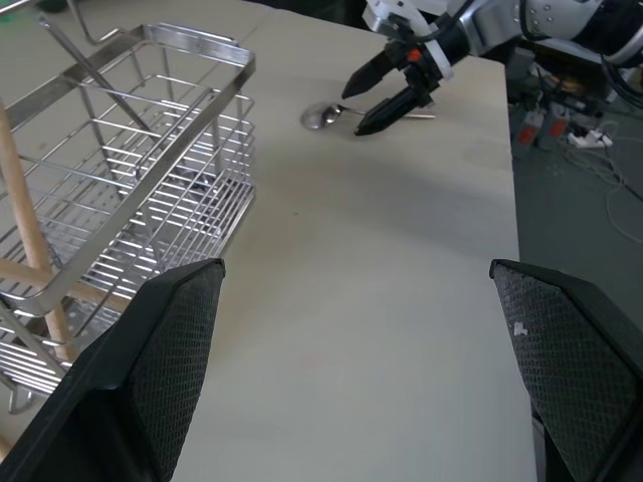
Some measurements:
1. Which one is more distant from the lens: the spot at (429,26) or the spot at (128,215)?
the spot at (429,26)
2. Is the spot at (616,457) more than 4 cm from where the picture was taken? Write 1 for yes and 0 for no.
1
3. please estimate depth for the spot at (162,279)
roughly 7.9 cm
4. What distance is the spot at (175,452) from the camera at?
roughly 7.2 cm
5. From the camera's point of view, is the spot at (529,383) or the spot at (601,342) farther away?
the spot at (529,383)
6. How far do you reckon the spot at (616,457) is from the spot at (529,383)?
roughly 2.5 cm
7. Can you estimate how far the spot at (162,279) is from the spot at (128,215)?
roughly 11.7 cm
